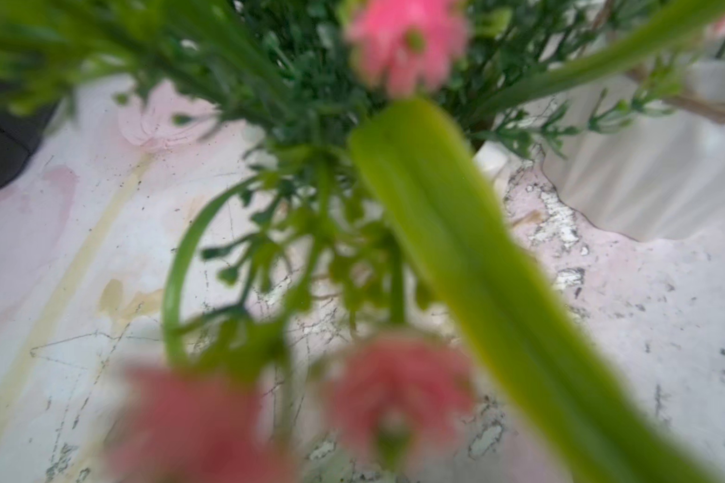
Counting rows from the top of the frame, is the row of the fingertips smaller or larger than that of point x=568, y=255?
larger
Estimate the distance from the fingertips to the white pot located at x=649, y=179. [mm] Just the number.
123
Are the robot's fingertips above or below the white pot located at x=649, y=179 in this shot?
below
